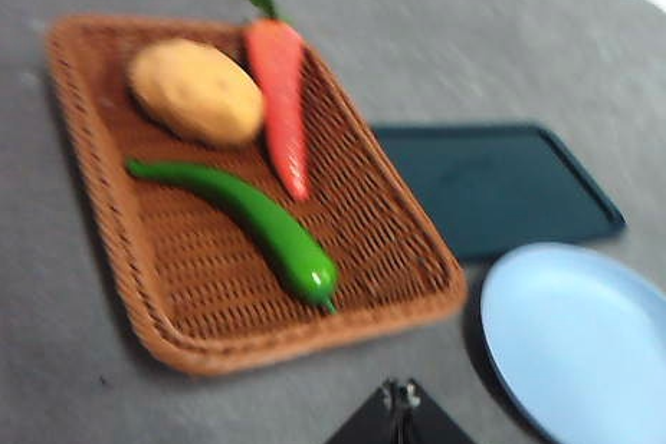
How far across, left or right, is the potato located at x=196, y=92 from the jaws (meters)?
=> 0.134 m left
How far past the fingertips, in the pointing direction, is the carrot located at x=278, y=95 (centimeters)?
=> Roughly 36.9 cm
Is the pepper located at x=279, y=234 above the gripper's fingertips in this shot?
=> Yes
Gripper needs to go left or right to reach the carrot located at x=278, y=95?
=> Left
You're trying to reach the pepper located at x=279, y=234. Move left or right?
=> Left
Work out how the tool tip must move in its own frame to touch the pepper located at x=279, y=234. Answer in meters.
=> 0.075 m left / 0.050 m down / 0.272 m forward
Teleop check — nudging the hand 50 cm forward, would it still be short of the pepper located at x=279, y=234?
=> No
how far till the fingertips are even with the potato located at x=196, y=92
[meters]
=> Roughly 0.328 m
